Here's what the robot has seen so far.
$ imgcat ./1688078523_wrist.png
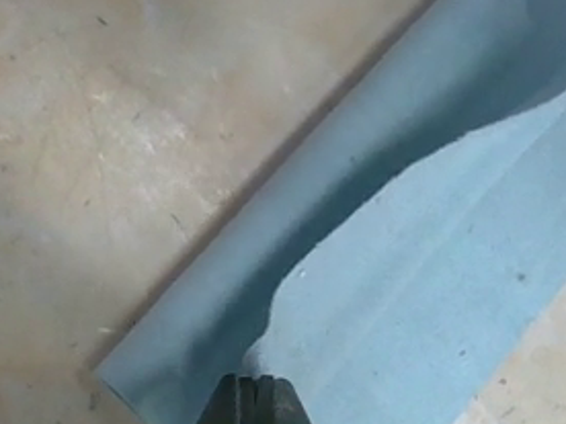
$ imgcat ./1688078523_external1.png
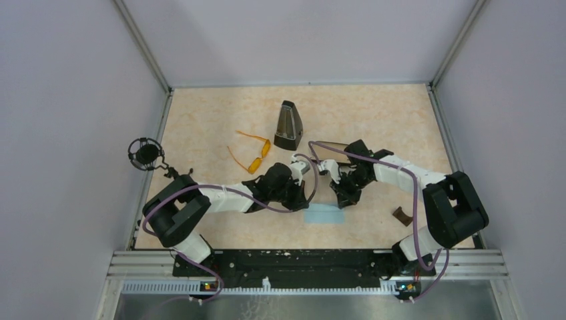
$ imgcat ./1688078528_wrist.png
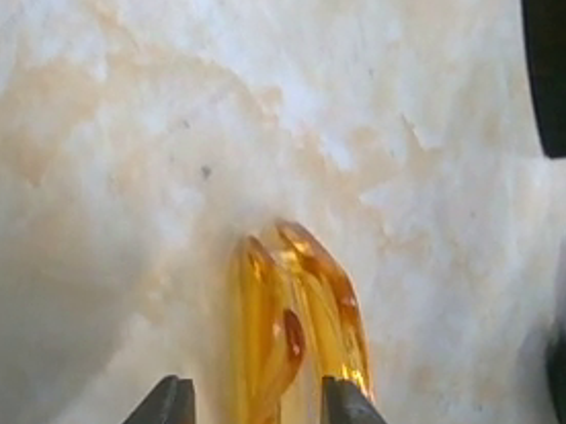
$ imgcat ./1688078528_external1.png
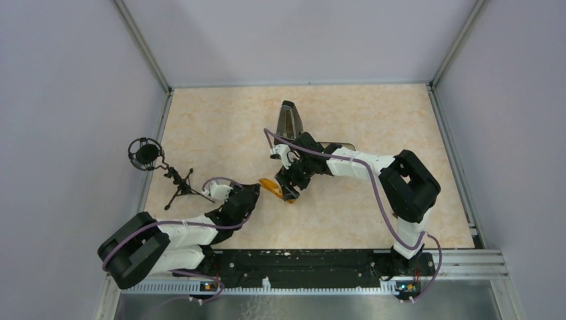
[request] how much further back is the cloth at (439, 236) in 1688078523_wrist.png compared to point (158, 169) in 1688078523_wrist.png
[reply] around 32 mm
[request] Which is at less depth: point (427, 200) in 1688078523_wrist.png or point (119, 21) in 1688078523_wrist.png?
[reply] point (119, 21) in 1688078523_wrist.png
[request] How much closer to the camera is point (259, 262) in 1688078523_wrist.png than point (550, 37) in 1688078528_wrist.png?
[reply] 129 mm
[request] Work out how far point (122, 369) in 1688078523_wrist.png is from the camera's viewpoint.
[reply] around 154 mm
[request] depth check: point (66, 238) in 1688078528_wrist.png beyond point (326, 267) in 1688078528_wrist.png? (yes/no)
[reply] no
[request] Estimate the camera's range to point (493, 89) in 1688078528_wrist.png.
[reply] around 282 mm
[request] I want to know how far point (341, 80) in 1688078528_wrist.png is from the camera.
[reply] around 211 mm
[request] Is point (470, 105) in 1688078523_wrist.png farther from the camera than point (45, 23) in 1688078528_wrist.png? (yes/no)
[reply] yes
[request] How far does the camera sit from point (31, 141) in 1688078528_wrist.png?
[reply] around 140 mm
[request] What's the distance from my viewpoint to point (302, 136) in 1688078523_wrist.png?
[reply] around 172 mm
